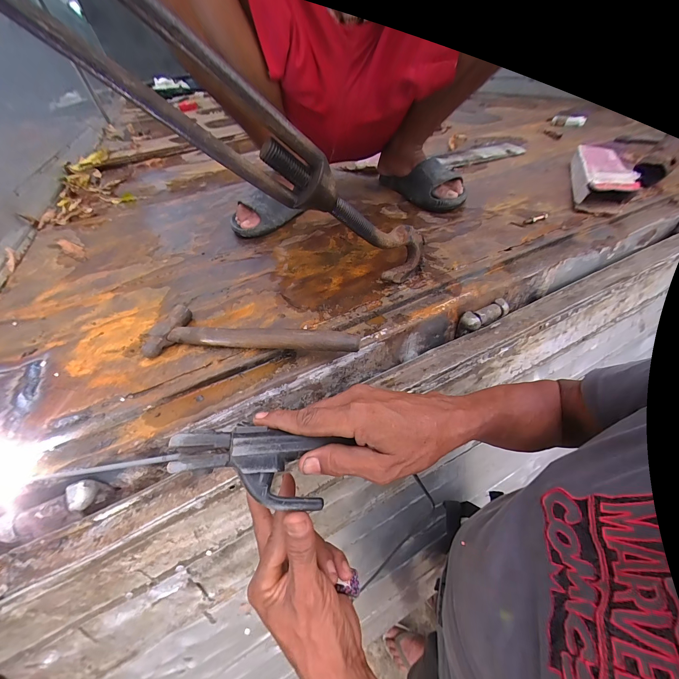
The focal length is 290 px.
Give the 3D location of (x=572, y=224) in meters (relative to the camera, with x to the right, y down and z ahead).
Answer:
(0.456, -0.224, 0.560)

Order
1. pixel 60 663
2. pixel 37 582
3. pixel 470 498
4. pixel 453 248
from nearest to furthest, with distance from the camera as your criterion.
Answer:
1. pixel 37 582
2. pixel 60 663
3. pixel 453 248
4. pixel 470 498

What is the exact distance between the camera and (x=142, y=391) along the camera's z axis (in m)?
0.353

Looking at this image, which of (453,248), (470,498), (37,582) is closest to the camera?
(37,582)

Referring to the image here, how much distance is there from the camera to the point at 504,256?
0.504 m

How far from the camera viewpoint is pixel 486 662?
25.9cm

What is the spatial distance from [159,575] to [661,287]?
993 millimetres

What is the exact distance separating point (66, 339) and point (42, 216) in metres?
0.693

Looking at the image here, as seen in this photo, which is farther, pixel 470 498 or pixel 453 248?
pixel 470 498

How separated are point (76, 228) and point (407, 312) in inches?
35.84

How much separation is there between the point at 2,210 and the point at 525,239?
1.170 m

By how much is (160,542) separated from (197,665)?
1.025ft

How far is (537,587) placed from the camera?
0.238 metres

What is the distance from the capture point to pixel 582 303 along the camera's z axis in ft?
1.616

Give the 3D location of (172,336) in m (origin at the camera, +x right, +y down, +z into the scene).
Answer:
(-0.230, -0.004, 0.394)

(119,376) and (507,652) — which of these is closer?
(507,652)

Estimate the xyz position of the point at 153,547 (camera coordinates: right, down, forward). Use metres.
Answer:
(-0.202, 0.226, 0.311)

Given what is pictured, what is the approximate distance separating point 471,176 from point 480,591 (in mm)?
934

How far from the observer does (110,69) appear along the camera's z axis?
0.677ft

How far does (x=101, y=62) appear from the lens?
7.98 inches

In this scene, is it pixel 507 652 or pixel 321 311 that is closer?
pixel 507 652

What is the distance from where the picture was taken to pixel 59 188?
0.970 meters

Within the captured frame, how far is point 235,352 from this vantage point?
38.5 centimetres
